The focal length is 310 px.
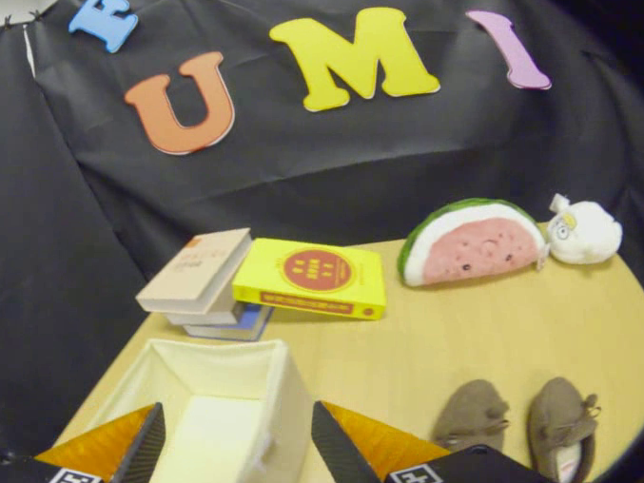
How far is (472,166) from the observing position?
74.1 cm

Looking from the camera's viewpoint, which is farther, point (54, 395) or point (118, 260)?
point (118, 260)

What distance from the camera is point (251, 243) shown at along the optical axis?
663mm

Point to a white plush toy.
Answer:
(583,229)

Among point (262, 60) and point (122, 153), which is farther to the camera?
point (122, 153)

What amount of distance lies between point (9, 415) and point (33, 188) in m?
0.871

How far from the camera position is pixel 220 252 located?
2.002 feet

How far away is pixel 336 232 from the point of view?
864 millimetres

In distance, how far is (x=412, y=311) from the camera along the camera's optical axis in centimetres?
51.3

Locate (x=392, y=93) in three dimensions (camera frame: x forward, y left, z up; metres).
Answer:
(0.682, -0.204, 0.429)

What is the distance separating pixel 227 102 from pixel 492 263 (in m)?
0.766

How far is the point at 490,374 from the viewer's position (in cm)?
34.6

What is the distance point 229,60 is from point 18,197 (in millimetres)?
809

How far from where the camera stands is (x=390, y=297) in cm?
56.2

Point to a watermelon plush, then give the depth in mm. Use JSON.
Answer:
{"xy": [469, 241], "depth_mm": 506}

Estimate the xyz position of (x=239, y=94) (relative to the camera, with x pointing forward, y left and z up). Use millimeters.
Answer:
(718, 192, 462)

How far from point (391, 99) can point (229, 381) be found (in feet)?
2.541

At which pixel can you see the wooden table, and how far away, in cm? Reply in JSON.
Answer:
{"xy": [464, 341], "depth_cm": 41.8}

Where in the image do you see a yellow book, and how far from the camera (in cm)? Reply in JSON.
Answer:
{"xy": [312, 280], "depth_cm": 51.8}

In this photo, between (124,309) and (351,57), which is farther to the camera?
(124,309)

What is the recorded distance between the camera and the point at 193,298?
18.54 inches
